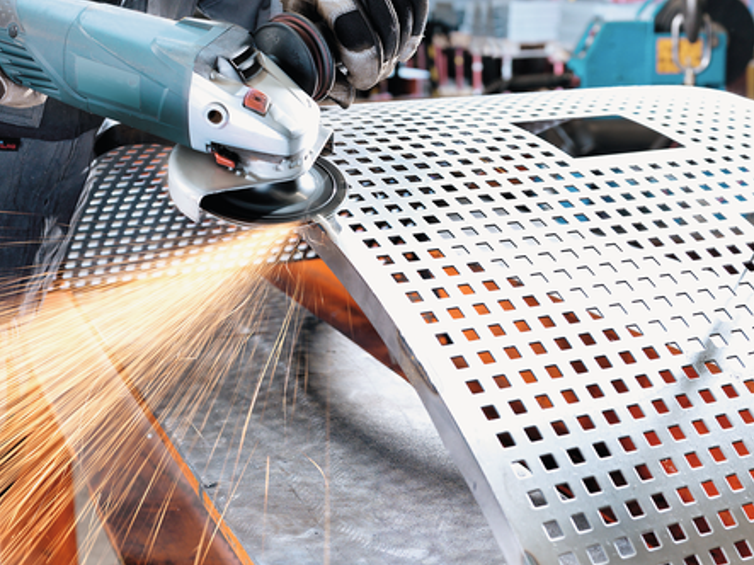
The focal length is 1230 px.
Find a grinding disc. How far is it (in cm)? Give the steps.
Location: (281, 199)
Endpoints: (206, 211), (344, 186)
Apparent size = sqrt((344 - 206)**2 + (211 - 186)**2) = 140 px
Actual size ~ 9.8 cm
Depth = focal length * actual size / apparent size = 1230 * 9.8 / 140 = 86.1 cm
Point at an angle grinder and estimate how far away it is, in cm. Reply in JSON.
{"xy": [184, 96], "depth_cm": 81.0}
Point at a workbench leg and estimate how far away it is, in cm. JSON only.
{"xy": [39, 559], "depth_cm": 156.8}
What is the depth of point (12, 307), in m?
1.122
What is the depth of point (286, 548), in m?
0.751
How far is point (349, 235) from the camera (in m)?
0.795
